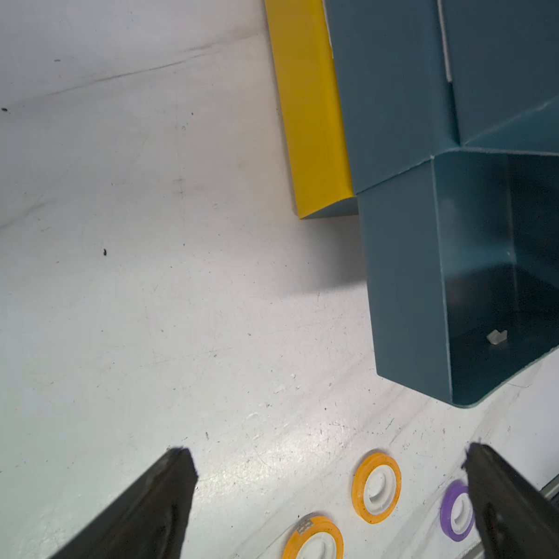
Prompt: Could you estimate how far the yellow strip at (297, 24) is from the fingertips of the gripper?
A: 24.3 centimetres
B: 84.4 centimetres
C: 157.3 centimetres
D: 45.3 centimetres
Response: A: 24.3 centimetres

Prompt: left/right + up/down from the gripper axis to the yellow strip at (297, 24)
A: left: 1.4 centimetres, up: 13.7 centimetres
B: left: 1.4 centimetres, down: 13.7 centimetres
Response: A: left: 1.4 centimetres, up: 13.7 centimetres

